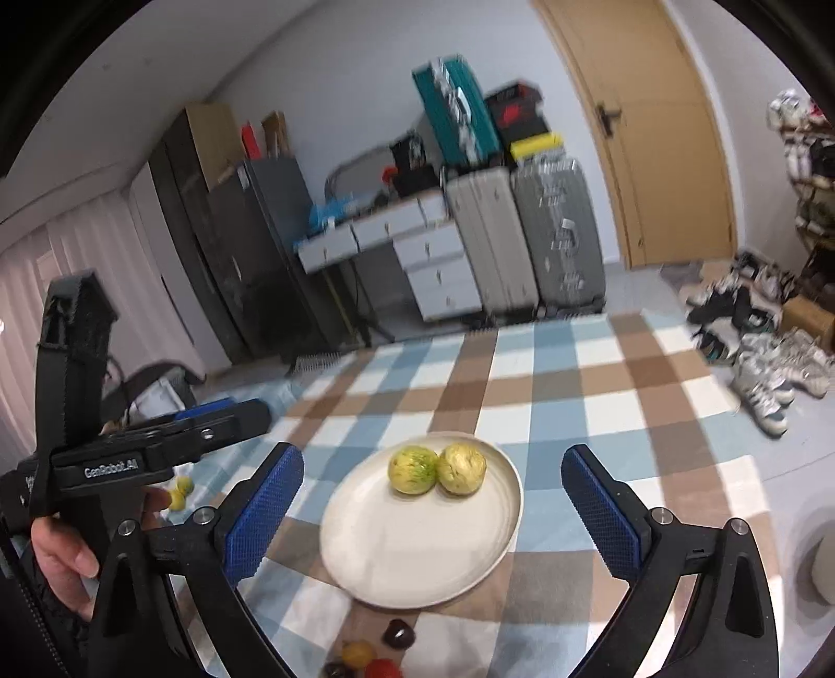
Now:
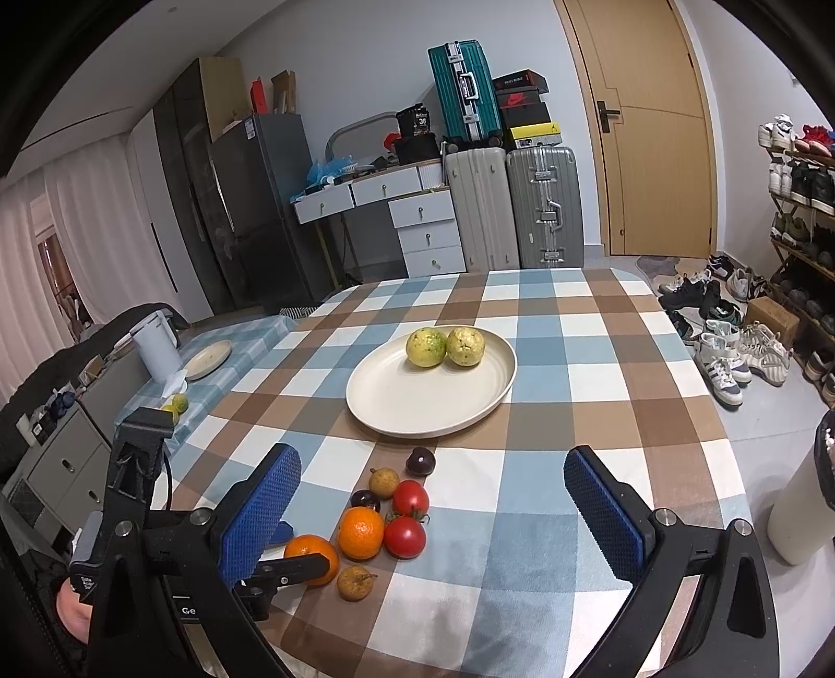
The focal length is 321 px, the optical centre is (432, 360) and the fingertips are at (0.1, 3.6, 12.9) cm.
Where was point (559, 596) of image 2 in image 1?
out of view
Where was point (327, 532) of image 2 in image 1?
out of view
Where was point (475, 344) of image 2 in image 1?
[470, 472]
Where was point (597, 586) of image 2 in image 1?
out of view
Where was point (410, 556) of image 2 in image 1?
out of view
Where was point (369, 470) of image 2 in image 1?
[343, 639]
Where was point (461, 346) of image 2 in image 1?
[452, 474]
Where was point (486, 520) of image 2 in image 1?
out of view
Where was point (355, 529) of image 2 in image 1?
out of view
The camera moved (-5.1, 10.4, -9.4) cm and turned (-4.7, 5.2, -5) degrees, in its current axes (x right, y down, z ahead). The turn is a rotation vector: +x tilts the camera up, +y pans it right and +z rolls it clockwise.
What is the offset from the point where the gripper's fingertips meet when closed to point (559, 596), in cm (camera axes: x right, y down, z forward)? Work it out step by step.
In image 1: out of view, so can't triangulate
Estimated depth: about 16.5 cm
Right of the camera: about 8.8 cm
Down from the camera: about 16.4 cm
From the fingertips = (right, down, depth) - fingertips = (8.8, 16.4, 16.5) - (0.1, 3.6, 12.9) = (8.7, 12.8, 3.6) cm
Between the fingers? no
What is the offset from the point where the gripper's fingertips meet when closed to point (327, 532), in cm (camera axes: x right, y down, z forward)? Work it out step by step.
In image 1: out of view, so can't triangulate
Estimated depth: about 24.8 cm
Right of the camera: about -9.5 cm
Down from the camera: about 15.5 cm
From the fingertips = (right, down, depth) - fingertips = (-9.5, 15.5, 24.8) - (0.1, 3.6, 12.9) = (-9.6, 11.9, 11.9) cm
Between the fingers? no
